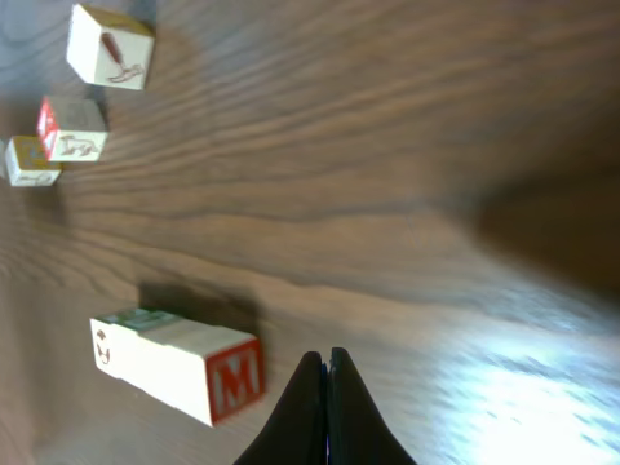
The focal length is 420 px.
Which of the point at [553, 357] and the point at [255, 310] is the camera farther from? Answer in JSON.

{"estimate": "point at [255, 310]"}

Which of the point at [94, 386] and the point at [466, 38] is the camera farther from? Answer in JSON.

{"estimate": "point at [94, 386]"}

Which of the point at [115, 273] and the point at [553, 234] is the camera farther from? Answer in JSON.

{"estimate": "point at [115, 273]"}

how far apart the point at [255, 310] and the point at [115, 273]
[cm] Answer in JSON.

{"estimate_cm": 14.8}

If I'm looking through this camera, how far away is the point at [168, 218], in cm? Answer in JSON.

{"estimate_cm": 23.4}

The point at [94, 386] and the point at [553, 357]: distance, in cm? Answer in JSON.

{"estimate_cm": 35.0}

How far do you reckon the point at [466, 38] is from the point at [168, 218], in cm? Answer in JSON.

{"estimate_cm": 17.7}

